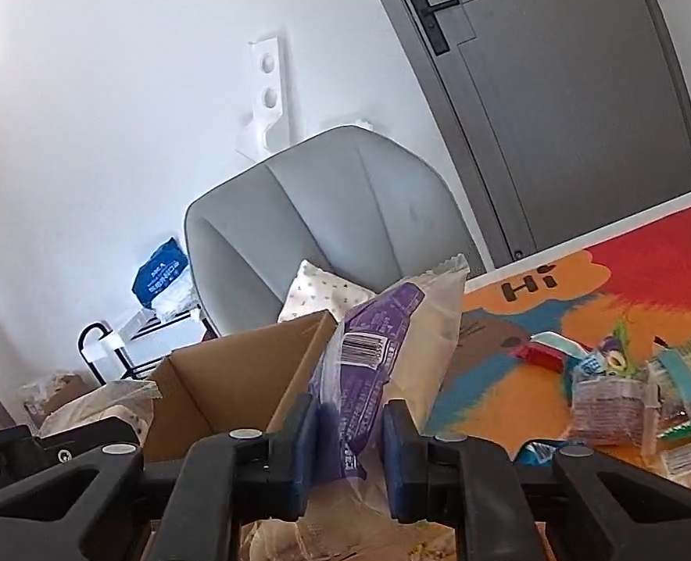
Comparing the box near (238, 380) and the purple-and-cream snack bag near (387, 348), the smaller distance from the camera belongs to the purple-and-cream snack bag.
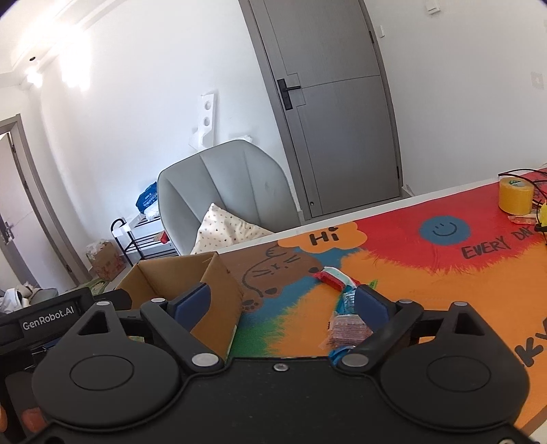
Comparing the spot at pixel (194, 109) and the pink packet near (349, 330), the smaller distance from the camera belongs to the pink packet near (349, 330).
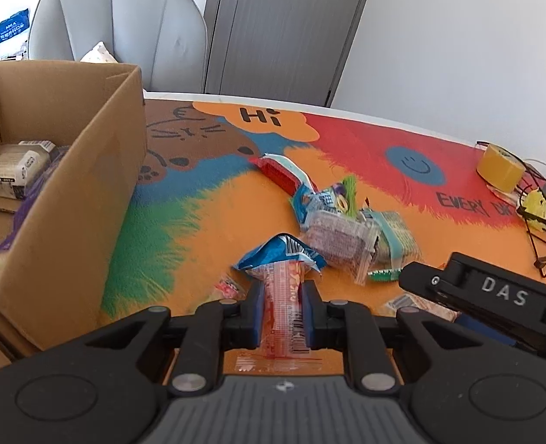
Comparing the red bar near (276, 172) and the spot at pixel (291, 285), the smaller distance from the camera belongs to the spot at pixel (291, 285).
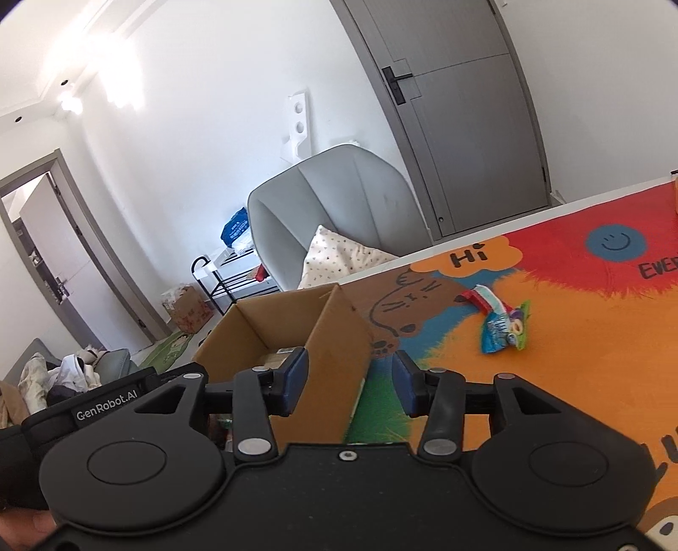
Comparing the mat near (593, 360) and the spot at pixel (260, 22), the smaller distance from the camera belongs to the mat near (593, 360).
